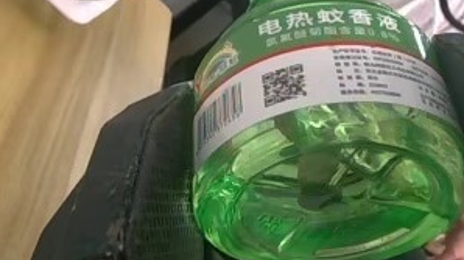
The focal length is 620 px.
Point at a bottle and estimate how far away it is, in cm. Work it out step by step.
Location: (337, 170)
Endpoints: (196, 115), (453, 115)
Span in pixels = 453 - 196 = 257 px
Physical span ≈ 3.7 cm
Distance = focal length · physical span / span in pixels = 620 · 3.7 / 257 = 8.9 cm
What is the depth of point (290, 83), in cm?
8.4
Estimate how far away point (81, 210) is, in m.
0.070
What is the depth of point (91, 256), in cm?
6.4
